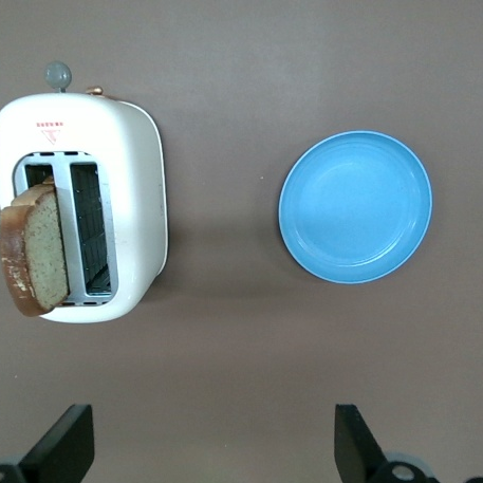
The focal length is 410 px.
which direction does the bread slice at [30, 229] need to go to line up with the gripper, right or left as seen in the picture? right
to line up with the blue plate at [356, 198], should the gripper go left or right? right
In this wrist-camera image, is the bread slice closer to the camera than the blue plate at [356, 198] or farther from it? closer
